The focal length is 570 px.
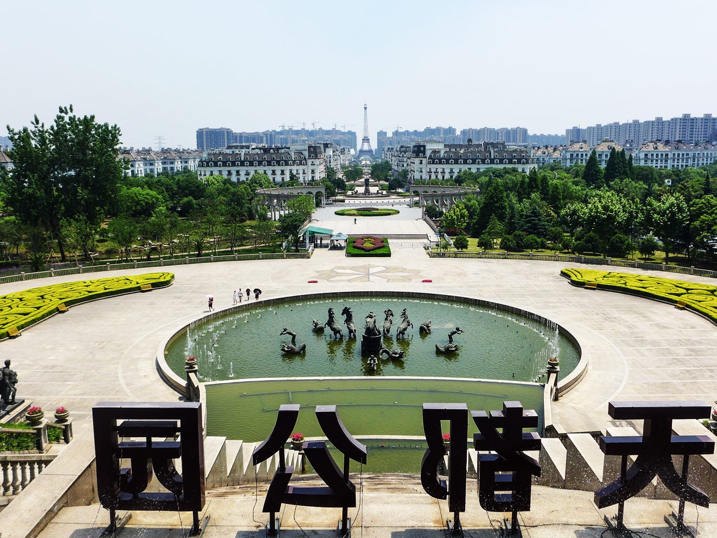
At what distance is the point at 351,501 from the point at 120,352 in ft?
73.0

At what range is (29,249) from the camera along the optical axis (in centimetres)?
5272

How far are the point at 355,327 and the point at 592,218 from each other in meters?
34.9

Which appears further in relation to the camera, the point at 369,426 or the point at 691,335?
the point at 691,335

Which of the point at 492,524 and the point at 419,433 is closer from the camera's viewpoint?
the point at 492,524

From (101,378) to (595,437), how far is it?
67.2 ft

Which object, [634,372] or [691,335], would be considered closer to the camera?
[634,372]

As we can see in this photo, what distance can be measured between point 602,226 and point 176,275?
4061 centimetres

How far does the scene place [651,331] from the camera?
3136cm

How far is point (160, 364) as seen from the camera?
26321mm

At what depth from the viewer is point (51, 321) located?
34.7 meters

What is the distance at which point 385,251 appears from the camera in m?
57.9

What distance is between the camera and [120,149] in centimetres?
6329

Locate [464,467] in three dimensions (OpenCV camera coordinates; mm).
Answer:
(1903, 3569, 10122)

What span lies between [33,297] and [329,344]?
71.8ft

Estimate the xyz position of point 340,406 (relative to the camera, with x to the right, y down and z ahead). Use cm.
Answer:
(-70, 537, 2204)

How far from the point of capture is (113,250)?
5846 cm

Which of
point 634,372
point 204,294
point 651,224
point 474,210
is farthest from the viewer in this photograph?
point 474,210

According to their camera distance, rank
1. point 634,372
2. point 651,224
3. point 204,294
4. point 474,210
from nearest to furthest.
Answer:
point 634,372
point 204,294
point 651,224
point 474,210

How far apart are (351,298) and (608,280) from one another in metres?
19.5

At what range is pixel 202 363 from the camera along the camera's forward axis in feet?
92.3

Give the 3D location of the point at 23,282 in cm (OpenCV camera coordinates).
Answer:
(-2684, 110, 4570)

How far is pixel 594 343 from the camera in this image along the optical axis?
2942 cm
